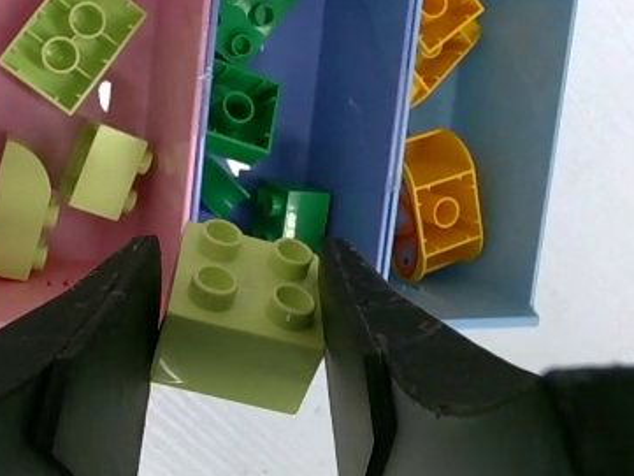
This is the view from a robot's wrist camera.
> I want the one farther from the camera, the purple-blue bin at (x=362, y=9) or the lime brick at (x=243, y=315). Return JSON.
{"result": "purple-blue bin"}
> I want the one farther from the camera, the light blue bin at (x=538, y=97) or the surface at (x=568, y=164). Return JSON.
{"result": "surface at (x=568, y=164)"}
> I want the one farther from the camera, the surface at (x=592, y=116) or the surface at (x=39, y=76). Return JSON.
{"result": "surface at (x=592, y=116)"}
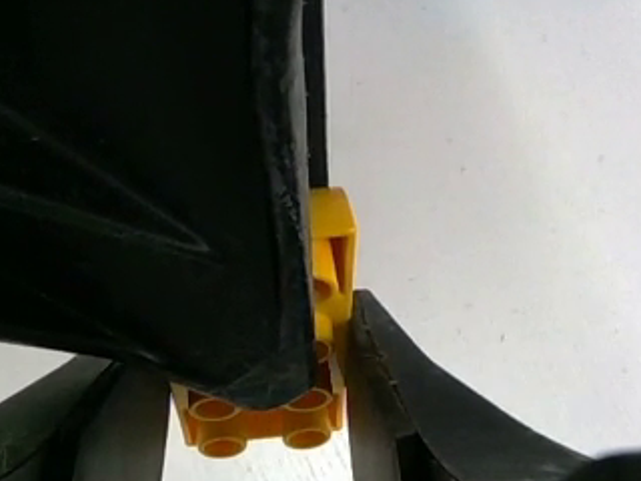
> I want the one farther from the camera, the surface at (x=399, y=243) or the surface at (x=385, y=379). Return JSON.
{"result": "surface at (x=399, y=243)"}
> I want the one farther from the camera, the surface at (x=201, y=267) or the surface at (x=423, y=335). Return JSON.
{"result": "surface at (x=423, y=335)"}
> I want the one farther from the camera, the surface at (x=375, y=361) or the surface at (x=601, y=299). Return JSON.
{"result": "surface at (x=601, y=299)"}
